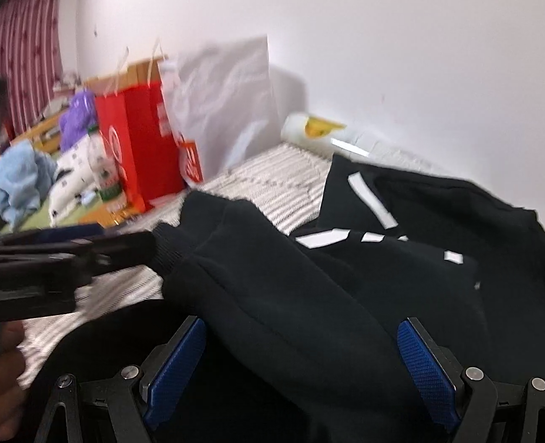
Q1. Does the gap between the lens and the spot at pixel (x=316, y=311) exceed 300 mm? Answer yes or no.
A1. No

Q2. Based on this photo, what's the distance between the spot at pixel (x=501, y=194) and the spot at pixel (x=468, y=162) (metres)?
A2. 0.061 m

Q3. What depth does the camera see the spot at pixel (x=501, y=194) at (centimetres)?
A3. 23.4 cm

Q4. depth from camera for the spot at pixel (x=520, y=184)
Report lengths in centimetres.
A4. 20.9 cm

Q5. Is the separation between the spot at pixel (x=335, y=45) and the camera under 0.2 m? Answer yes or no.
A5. No

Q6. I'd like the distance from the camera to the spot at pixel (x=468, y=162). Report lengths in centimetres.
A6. 25.6 cm

